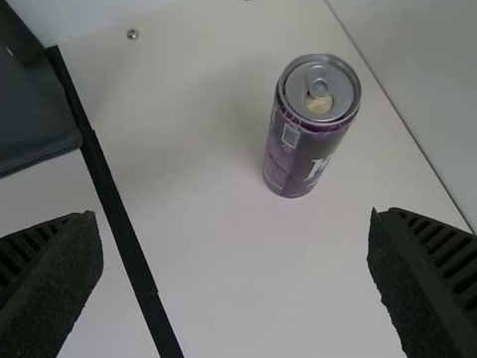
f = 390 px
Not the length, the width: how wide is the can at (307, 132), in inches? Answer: My estimate is 2.2 in.
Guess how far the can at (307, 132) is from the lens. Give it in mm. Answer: The depth is 252 mm.
